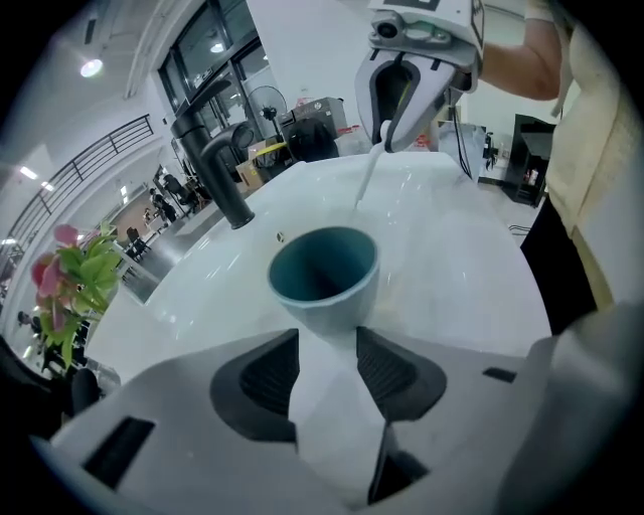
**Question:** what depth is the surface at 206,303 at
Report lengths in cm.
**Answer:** That's 13.4 centimetres.

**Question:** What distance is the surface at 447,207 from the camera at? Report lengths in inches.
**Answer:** The surface at 447,207 sits about 5.8 inches away.

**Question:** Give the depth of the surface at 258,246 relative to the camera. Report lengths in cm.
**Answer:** Depth: 19.5 centimetres.

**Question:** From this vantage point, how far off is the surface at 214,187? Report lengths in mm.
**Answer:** 170 millimetres from the camera.

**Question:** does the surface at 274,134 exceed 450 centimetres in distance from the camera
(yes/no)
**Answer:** no

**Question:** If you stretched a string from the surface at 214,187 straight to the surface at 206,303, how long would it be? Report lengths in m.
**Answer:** I'd say 0.151 metres.

